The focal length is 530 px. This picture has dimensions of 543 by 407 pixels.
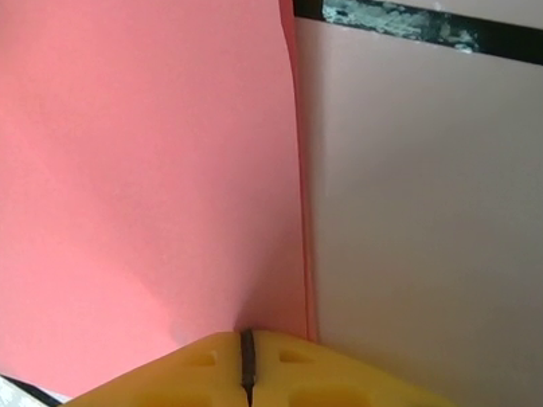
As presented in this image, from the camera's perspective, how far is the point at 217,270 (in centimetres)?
8.6

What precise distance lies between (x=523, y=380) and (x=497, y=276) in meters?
0.01

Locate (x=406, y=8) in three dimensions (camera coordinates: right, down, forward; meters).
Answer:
(0.015, -0.022, 0.059)

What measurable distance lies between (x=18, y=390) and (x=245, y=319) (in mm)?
70

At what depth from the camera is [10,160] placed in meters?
0.10

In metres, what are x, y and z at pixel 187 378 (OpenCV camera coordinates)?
(-0.012, 0.024, 0.074)

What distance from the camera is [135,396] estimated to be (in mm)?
70

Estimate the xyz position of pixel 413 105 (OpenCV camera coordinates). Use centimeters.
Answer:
(1.7, -1.2, 6.3)

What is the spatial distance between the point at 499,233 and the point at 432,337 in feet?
0.06

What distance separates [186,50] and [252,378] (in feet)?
0.15

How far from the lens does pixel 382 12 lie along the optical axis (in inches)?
2.39

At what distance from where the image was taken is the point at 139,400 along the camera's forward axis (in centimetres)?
7.0

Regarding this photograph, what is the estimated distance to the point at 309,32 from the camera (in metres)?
0.07

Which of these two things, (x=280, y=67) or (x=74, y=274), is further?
(x=74, y=274)

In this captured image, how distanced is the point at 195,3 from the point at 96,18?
0.02 metres

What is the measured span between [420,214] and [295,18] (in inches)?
1.14

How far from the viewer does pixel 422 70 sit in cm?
6.1

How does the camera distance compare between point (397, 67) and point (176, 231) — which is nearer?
point (397, 67)

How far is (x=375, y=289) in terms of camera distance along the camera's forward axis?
0.07 metres

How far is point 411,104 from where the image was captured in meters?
0.06

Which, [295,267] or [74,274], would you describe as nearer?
[295,267]
